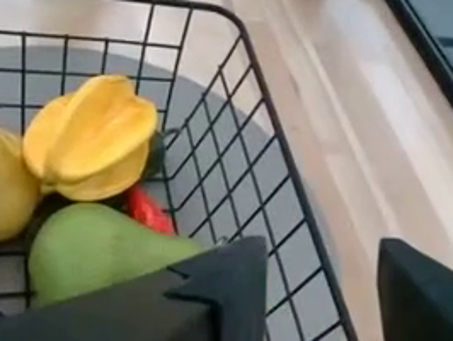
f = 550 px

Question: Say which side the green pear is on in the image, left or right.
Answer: Left.

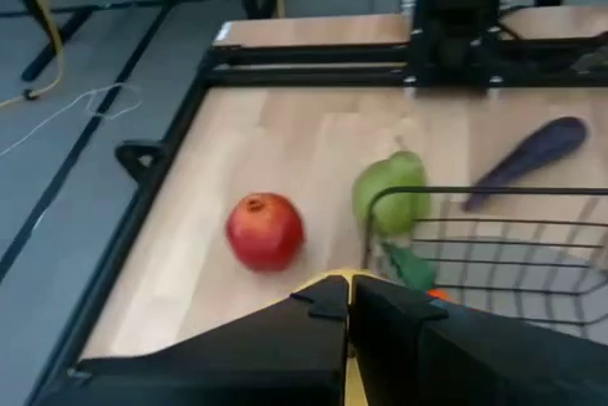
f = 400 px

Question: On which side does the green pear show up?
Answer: Right.

